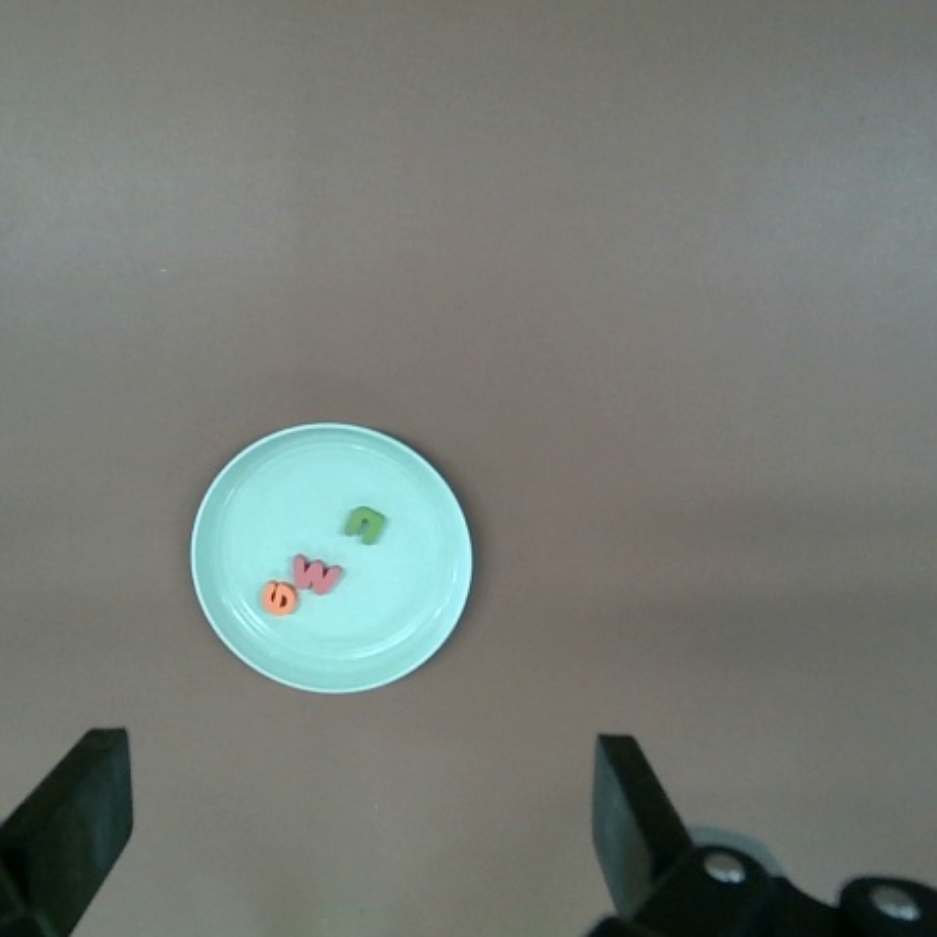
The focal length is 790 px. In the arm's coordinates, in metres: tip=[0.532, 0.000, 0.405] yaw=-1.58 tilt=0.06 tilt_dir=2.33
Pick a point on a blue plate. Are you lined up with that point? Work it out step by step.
Blue plate: at (278, 503)
Spot straight below the gripper: (424, 463)
Gap right in the picture ≈ -0.107 m
Gap up in the picture ≈ -0.032 m
Picture right, in the arm's axes = (cos(yaw), sin(yaw)) = (cos(-1.58), sin(-1.58)) = (-0.009, -1.000)
Picture up, in the arm's axes = (-sin(yaw), cos(yaw)) = (1.000, -0.009)
Move = gap right × picture right + gap up × picture up = -0.107 × (-0.009, -1.000) + (-0.032) × (1.000, -0.009) = (-0.031, 0.107) m
Target = tip + move = (0.532, 0.000) + (-0.031, 0.107) = (0.501, 0.107) m
Distance to move = √((-0.031)² + 0.107²) = 0.111 m
Lined up (within 0.02 m)? 0.111 ≥ 0.02, so no
